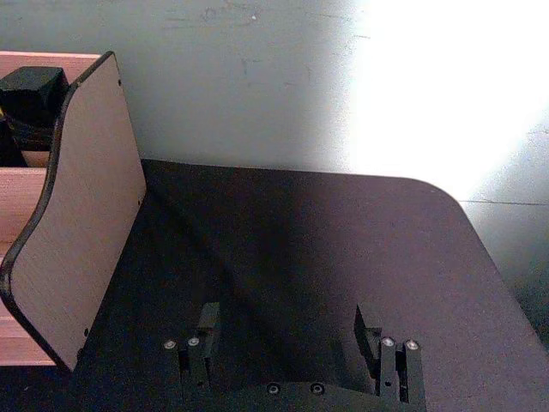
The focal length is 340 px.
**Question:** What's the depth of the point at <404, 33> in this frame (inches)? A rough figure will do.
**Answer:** 12 inches.

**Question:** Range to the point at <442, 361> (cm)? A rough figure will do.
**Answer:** 23 centimetres.

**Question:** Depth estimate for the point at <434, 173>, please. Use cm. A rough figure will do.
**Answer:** 41 centimetres.

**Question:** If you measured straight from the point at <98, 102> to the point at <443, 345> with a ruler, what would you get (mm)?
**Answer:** 303 millimetres.

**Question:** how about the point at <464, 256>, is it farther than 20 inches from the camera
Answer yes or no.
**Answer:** No.

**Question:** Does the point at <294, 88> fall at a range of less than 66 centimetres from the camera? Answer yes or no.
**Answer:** Yes.

